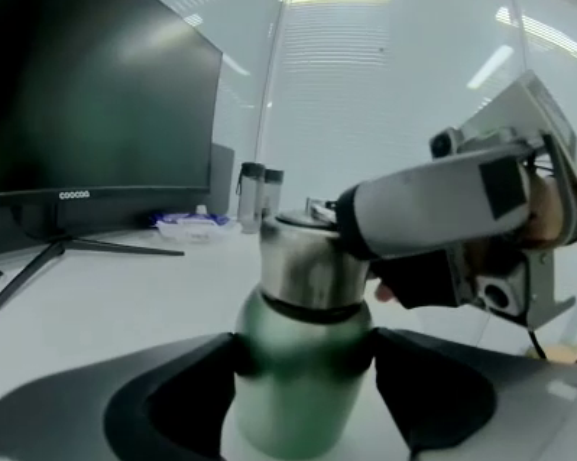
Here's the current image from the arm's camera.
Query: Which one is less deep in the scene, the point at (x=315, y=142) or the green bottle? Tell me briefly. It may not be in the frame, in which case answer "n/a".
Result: Should be the green bottle.
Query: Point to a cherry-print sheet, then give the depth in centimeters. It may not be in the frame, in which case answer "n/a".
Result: n/a
